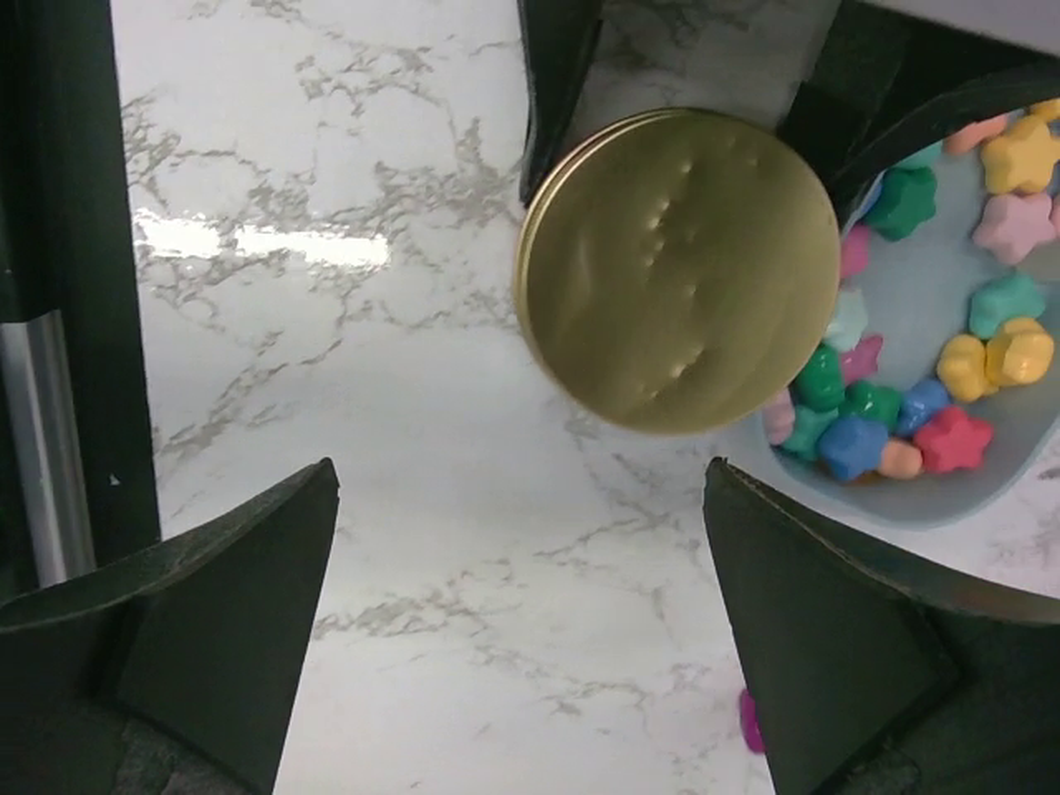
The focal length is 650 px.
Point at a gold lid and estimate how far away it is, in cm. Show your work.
Pixel: (679, 255)
Endpoints: (561, 386), (794, 153)
Span in the image = sqrt((794 - 561)**2 + (386 - 153)**2) = 330 px
True span ~ 8.1 cm
Distance from the camera = focal length * true span / span in the image = 650 * 8.1 / 330 = 16.0 cm
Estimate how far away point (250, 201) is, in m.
0.216
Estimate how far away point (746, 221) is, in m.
0.160
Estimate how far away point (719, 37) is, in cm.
20.6
